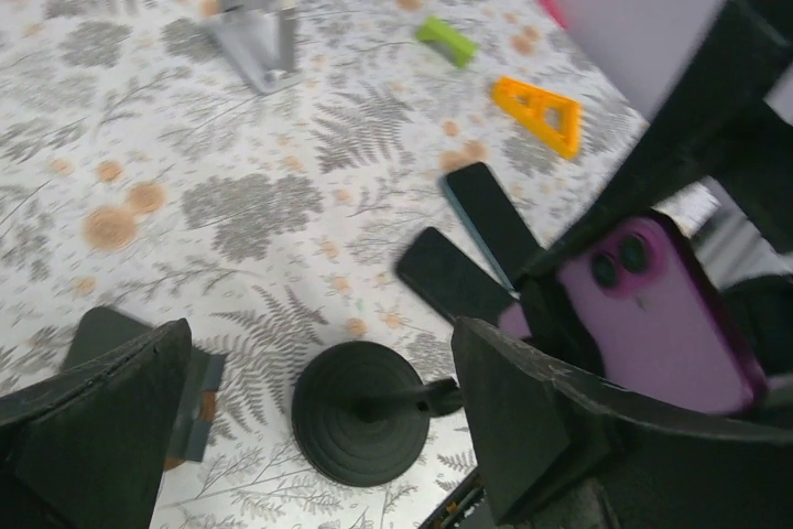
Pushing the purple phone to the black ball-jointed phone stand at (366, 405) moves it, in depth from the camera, farther
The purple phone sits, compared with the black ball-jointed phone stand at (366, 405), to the right in the photo.
